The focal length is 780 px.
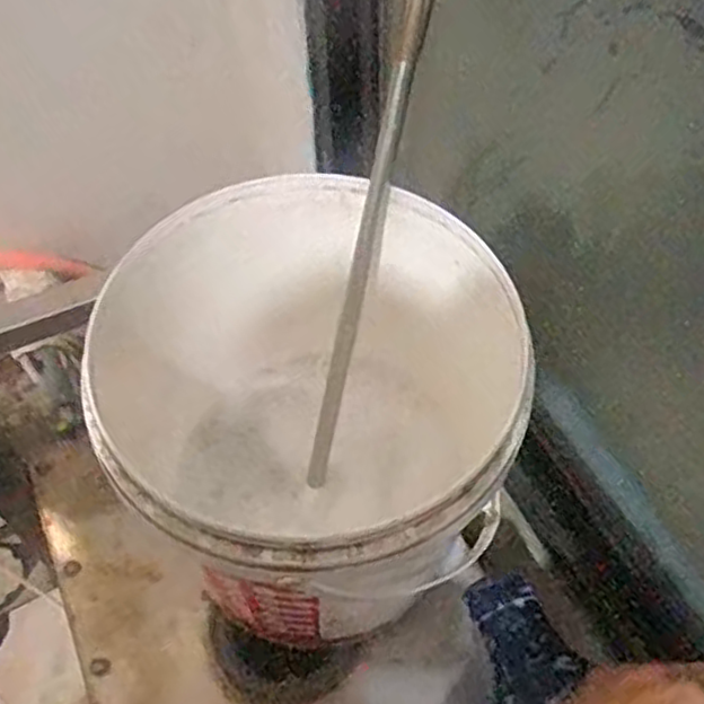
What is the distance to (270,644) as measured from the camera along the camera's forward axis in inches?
27.83

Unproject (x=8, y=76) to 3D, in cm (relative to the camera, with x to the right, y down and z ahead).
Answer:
(-37.8, -30.4, 86.7)

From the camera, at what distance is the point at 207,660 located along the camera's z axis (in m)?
0.712

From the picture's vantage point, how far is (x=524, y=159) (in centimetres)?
62.0

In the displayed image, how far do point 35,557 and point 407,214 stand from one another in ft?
3.548

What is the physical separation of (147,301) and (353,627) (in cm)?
32.8

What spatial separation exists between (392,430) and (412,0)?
38.0 centimetres

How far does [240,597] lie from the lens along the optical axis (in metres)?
0.711

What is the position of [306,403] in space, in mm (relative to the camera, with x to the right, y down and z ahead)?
(-44, 50, 767)

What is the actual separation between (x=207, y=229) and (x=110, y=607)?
0.366 m

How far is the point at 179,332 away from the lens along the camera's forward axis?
68.1 cm

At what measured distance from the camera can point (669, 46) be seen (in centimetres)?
60.5

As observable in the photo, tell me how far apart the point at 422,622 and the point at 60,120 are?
71.9 cm

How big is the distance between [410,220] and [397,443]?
0.730 ft

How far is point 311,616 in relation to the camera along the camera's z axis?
70.5 cm

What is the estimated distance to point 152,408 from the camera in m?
0.723

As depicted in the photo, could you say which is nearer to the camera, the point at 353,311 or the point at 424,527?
the point at 424,527

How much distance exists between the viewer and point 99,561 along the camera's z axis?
0.750m

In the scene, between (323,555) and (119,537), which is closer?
(323,555)

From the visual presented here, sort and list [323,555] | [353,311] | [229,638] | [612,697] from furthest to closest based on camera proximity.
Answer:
[229,638] → [353,311] → [323,555] → [612,697]

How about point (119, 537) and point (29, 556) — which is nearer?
point (119, 537)

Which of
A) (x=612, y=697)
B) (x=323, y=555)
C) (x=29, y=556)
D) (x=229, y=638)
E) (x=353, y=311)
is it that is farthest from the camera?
(x=29, y=556)

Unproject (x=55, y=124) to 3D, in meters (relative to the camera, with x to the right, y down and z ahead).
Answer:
(-0.363, -0.279, 0.967)
